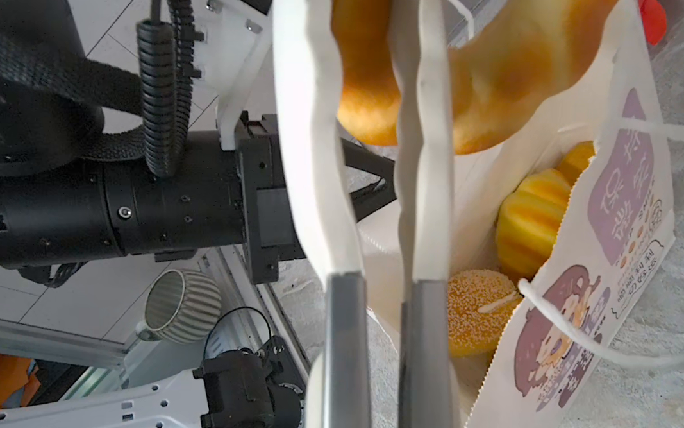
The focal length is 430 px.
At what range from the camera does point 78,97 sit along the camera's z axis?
0.15 metres

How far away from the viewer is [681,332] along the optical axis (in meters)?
0.35

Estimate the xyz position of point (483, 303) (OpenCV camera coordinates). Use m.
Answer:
(0.112, 0.068, 0.327)

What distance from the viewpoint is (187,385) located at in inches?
16.45

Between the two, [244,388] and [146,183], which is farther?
[244,388]

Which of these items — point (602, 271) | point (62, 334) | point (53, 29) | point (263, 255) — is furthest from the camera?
point (62, 334)

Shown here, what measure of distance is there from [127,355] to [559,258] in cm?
76.6

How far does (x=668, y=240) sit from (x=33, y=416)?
567 mm

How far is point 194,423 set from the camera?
0.40m

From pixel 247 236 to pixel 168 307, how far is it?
0.51 metres

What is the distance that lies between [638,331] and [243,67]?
1.303 ft

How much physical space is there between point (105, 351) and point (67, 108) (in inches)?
27.05

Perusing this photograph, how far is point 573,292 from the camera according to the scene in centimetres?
22.1

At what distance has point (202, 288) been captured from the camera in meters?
0.65

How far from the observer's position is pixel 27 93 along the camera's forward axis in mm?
161

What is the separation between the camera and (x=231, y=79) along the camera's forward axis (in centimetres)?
21.8

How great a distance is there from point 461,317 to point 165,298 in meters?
0.49

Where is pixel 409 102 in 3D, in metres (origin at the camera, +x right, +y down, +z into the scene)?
(0.016, -0.023, 0.100)

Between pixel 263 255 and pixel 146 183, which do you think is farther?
pixel 263 255

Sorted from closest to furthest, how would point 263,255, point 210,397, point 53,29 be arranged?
point 53,29, point 263,255, point 210,397

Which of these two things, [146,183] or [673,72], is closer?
[146,183]

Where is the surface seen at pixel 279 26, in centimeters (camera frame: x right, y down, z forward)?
(-1.3, -3.7, 9.7)

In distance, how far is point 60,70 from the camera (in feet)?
0.47
